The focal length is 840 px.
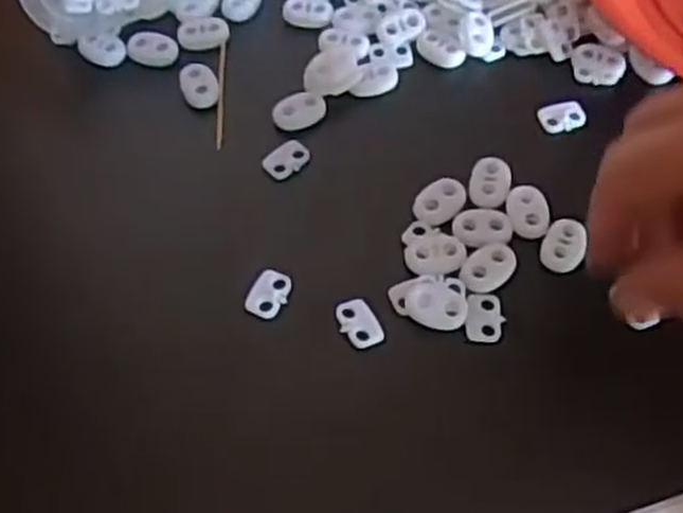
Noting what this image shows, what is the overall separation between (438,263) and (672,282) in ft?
0.273

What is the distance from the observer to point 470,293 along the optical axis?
30.7 cm

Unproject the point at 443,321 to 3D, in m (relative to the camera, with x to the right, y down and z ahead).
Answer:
(0.036, 0.023, 0.300)

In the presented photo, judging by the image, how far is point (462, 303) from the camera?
0.303 m

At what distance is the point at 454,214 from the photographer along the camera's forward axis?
32.4 centimetres

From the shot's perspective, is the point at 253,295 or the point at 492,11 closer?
the point at 253,295

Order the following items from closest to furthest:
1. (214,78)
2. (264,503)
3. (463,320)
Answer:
1. (463,320)
2. (214,78)
3. (264,503)

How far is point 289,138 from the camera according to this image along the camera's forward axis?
349 millimetres

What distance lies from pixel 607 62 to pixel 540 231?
93 millimetres

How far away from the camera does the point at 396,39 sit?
14.59 inches

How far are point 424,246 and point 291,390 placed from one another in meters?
0.325

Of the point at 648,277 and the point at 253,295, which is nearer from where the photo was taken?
the point at 648,277

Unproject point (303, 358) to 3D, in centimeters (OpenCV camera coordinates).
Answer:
(-2.8, 7.4, 61.5)

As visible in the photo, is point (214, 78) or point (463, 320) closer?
point (463, 320)

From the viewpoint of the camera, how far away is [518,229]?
1.055ft

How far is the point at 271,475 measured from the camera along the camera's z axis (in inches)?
23.68

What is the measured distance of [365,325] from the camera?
11.88 inches

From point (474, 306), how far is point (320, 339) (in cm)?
32.0

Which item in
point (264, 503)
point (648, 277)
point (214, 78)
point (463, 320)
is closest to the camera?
point (648, 277)

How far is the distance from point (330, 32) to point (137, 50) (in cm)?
8.5

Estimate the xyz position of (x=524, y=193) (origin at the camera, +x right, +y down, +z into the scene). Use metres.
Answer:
(0.071, -0.024, 0.328)

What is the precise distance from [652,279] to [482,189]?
8.3 centimetres

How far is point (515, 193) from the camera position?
0.329m
